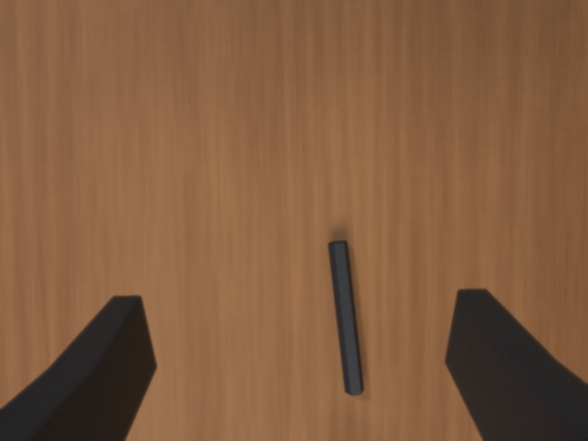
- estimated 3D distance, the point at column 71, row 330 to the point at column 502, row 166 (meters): 0.173
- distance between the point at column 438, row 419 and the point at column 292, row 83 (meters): 0.140
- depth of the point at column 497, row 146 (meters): 0.145
